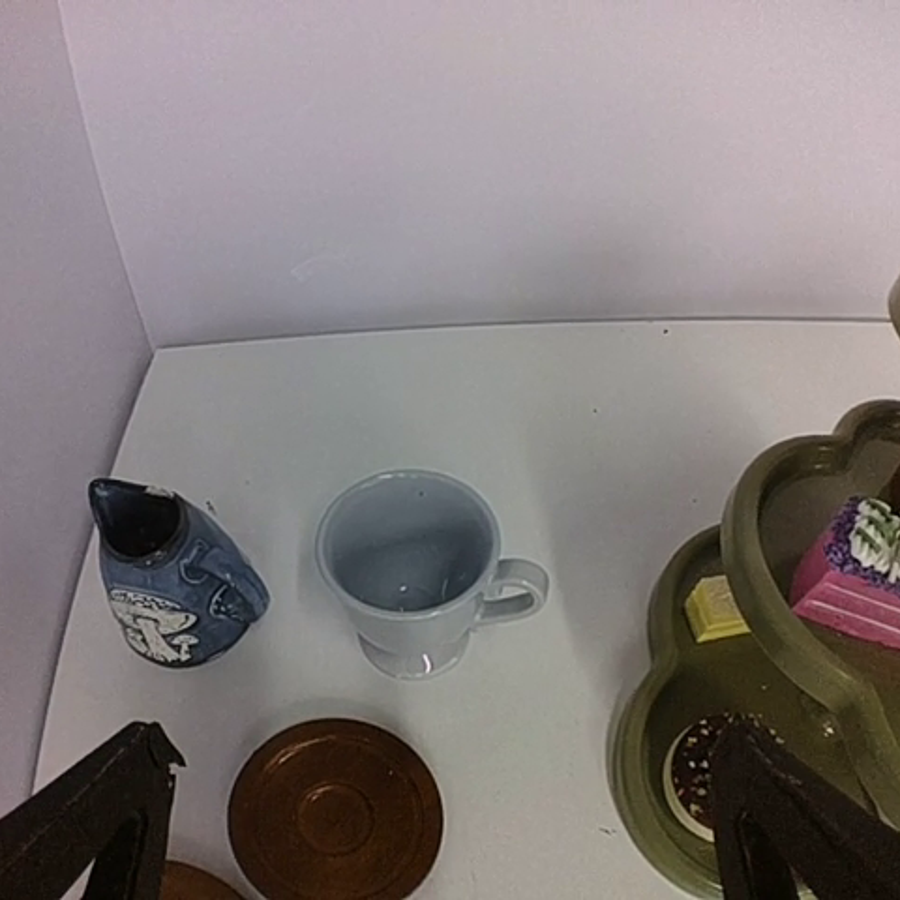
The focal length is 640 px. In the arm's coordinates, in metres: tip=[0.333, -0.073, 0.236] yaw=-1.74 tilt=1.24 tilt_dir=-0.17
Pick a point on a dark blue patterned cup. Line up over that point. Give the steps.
Dark blue patterned cup: at (173, 578)
Going straight down, the gripper lands at: (434, 895)
Offset right in the picture ≈ -0.139 m
Offset up in the picture ≈ 0.141 m
Picture right, in the arm's axes = (cos(yaw), sin(yaw)) = (cos(-1.74), sin(-1.74)) = (-0.168, -0.986)
Picture up, in the arm's axes = (-sin(yaw), cos(yaw)) = (0.986, -0.168)
Move = offset right × picture right + offset up × picture up = -0.139 × (-0.168, -0.986) + 0.141 × (0.986, -0.168) = (0.162, 0.113) m
Target = tip + move = (0.333, -0.073) + (0.162, 0.113) = (0.495, 0.040) m
Length of the move = √(0.162² + 0.113²) = 0.198 m
Already lined up (within 0.02 m)? 0.198 ≥ 0.02, so no
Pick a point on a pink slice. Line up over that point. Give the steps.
Pink slice: at (880, 572)
Going straight down, the gripper lands at: (434, 895)
Offset right in the picture ≈ 0.158 m
Offset up in the picture ≈ 0.074 m
Picture right, in the arm's axes = (cos(yaw), sin(yaw)) = (cos(-1.74), sin(-1.74)) = (-0.168, -0.986)
Picture up, in the arm's axes = (-sin(yaw), cos(yaw)) = (0.986, -0.168)
Move = offset right × picture right + offset up × picture up = 0.158 × (-0.168, -0.986) + 0.074 × (0.986, -0.168) = (0.046, -0.168) m
Target = tip + move = (0.333, -0.073) + (0.046, -0.168) = (0.379, -0.241) m
Length of the move = √(0.046² + (-0.168)²) = 0.174 m
Already lined up (within 0.02 m)? 0.174 ≥ 0.02, so no
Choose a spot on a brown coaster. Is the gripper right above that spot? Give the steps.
Brown coaster: at (334, 810)
Going straight down, the gripper lands at: (434, 895)
Offset right in the picture ≈ -0.051 m
Offset up in the picture ≈ 0.042 m
Picture right, in the arm's axes = (cos(yaw), sin(yaw)) = (cos(-1.74), sin(-1.74)) = (-0.168, -0.986)
Picture up, in the arm's axes = (-sin(yaw), cos(yaw)) = (0.986, -0.168)
Move = offset right × picture right + offset up × picture up = -0.051 × (-0.168, -0.986) + 0.042 × (0.986, -0.168) = (0.050, 0.043) m
Target = tip + move = (0.333, -0.073) + (0.050, 0.043) = (0.383, -0.030) m
Length of the move = √(0.050² + 0.043²) = 0.066 m
Lined up (within 0.02 m)? 0.066 ≥ 0.02, so no
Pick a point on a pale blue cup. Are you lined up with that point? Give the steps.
Pale blue cup: at (413, 572)
Going straight down, the gripper lands at: (434, 895)
Offset right in the picture ≈ -0.014 m
Offset up in the picture ≈ 0.171 m
Picture right, in the arm's axes = (cos(yaw), sin(yaw)) = (cos(-1.74), sin(-1.74)) = (-0.168, -0.986)
Picture up, in the arm's axes = (-sin(yaw), cos(yaw)) = (0.986, -0.168)
Move = offset right × picture right + offset up × picture up = -0.014 × (-0.168, -0.986) + 0.171 × (0.986, -0.168) = (0.171, -0.015) m
Target = tip + move = (0.333, -0.073) + (0.171, -0.015) = (0.504, -0.088) m
Length of the move = √(0.171² + (-0.015)²) = 0.172 m
Lined up (within 0.02 m)? 0.172 ≥ 0.02, so no
